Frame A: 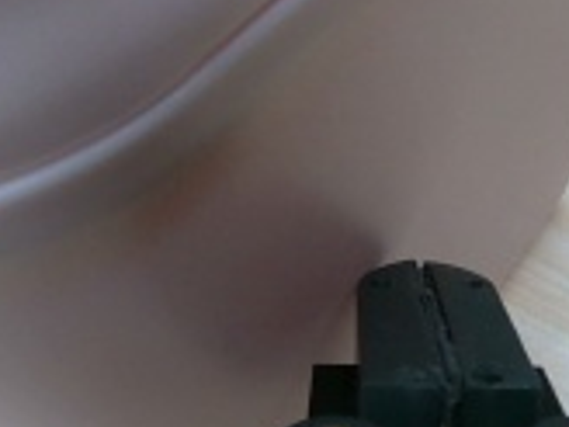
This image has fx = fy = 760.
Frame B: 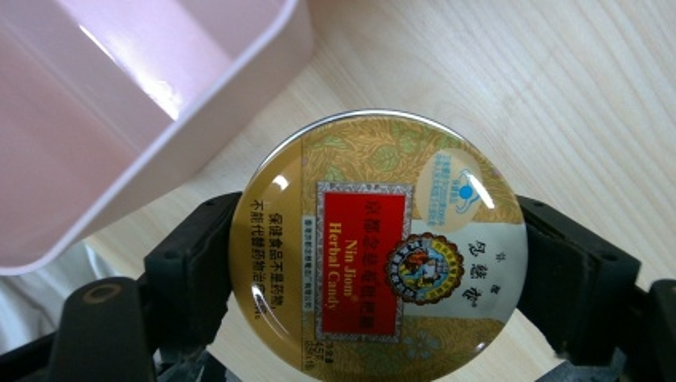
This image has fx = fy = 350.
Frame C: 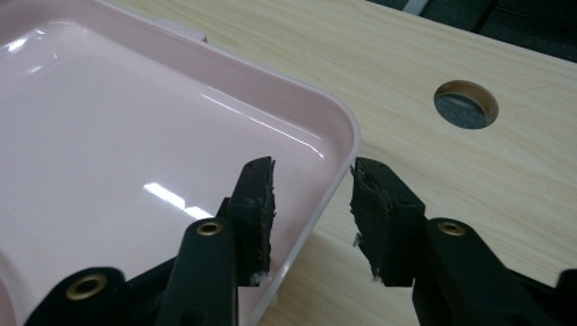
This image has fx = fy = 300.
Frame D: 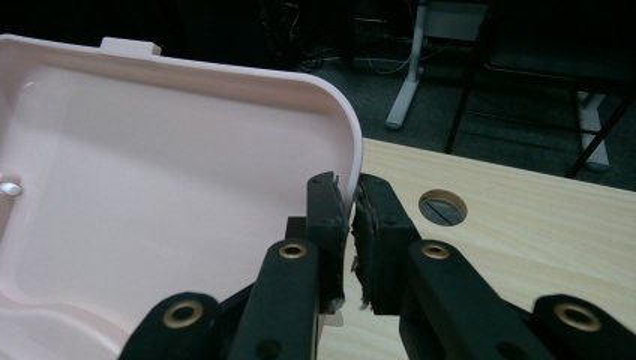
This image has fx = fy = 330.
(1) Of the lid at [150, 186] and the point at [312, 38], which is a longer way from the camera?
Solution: the point at [312, 38]
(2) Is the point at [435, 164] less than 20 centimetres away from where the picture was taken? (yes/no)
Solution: no
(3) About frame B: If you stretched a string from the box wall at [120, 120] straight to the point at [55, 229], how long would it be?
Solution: 9.6 centimetres
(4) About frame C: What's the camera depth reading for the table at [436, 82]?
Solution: 25.1 centimetres
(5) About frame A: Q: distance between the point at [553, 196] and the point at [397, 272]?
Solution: 9.4 centimetres
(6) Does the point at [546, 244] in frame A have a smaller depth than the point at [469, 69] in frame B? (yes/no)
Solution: yes
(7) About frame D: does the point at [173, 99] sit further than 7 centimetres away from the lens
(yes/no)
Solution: yes
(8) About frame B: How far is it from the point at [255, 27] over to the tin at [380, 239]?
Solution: 19.5 centimetres
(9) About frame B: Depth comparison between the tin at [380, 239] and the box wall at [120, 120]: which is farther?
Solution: the box wall
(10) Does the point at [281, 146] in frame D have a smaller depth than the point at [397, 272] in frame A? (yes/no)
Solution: no
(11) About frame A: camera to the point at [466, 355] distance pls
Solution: 8.1 centimetres
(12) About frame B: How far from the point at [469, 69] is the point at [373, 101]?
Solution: 6.5 centimetres
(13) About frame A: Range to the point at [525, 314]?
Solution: 18.0 centimetres
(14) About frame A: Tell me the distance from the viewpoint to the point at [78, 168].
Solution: 6.4 centimetres
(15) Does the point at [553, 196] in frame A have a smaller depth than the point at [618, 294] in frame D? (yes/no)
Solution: yes
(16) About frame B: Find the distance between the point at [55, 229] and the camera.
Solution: 24.7 centimetres
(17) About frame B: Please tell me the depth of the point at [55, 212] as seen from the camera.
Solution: 24.4 centimetres
